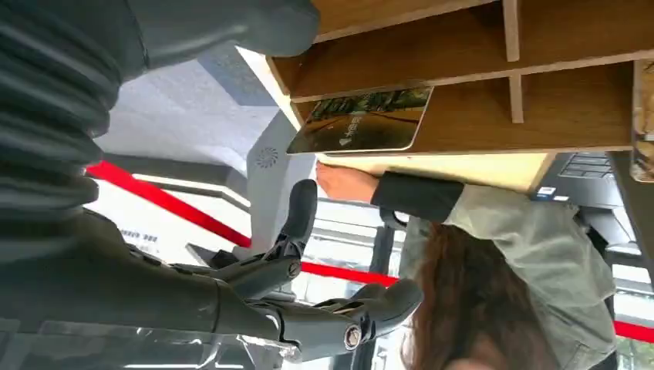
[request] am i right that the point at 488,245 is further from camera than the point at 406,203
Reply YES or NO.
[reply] YES
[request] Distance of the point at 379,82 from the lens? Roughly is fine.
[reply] Estimated at 14 cm.
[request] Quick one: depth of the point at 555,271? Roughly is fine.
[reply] Around 50 cm.
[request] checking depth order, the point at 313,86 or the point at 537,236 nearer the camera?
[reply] The point at 313,86, by the look of it.
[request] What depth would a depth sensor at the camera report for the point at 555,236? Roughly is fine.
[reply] 49 cm, roughly.
